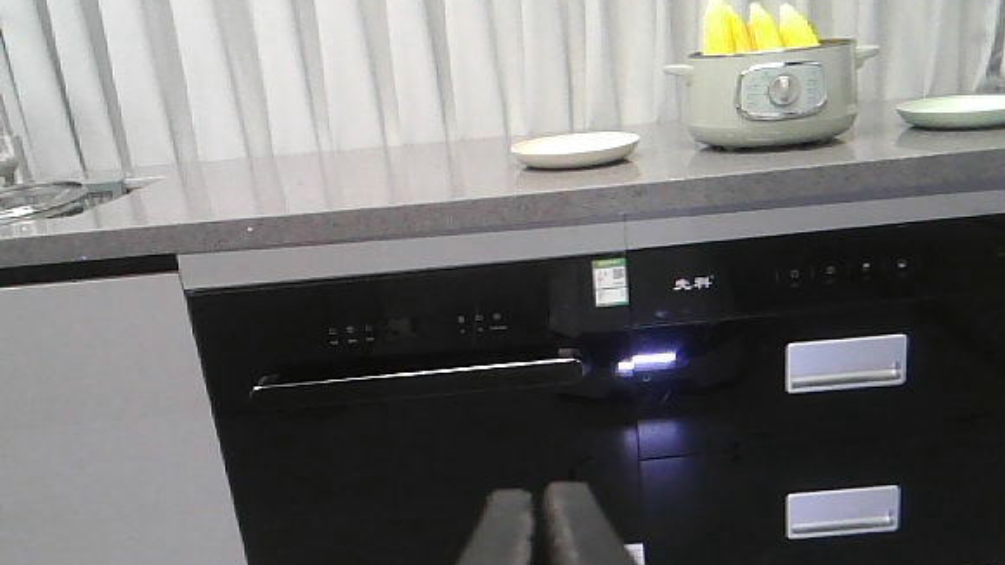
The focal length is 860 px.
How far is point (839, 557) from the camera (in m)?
1.302
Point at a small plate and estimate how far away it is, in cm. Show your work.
Position in the image: (544, 156)
Edges: (512, 149), (633, 149)
Size in pixels = 633 - 512 = 121 px
Actual size ≈ 18.6 cm
Depth = focal length · actual size / size in pixels = 860 · 18.6 / 121 = 132.2 cm
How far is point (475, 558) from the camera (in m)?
0.096
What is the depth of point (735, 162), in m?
1.161
